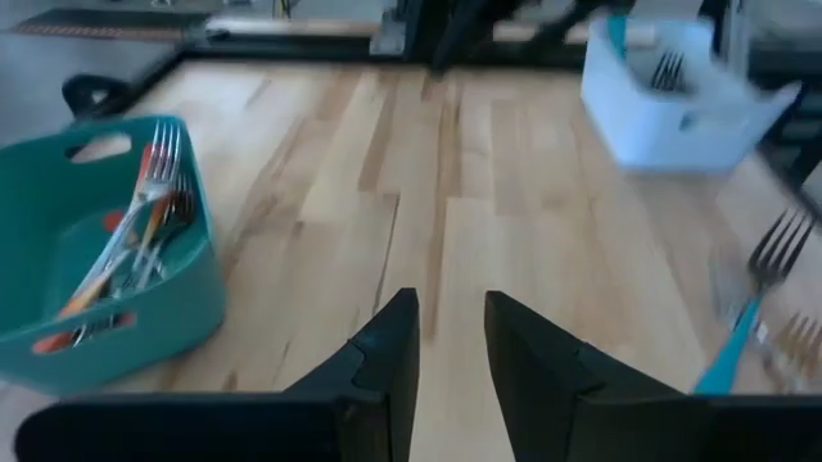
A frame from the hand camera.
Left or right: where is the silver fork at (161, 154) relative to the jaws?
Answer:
Left
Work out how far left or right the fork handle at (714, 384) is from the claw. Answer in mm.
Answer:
176 millimetres to the right
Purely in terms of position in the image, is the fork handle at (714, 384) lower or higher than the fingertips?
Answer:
Lower
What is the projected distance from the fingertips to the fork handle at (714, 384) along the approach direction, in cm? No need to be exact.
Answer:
11 centimetres
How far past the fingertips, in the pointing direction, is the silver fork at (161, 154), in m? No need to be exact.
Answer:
0.25 metres
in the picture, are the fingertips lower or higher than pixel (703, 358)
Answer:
Higher
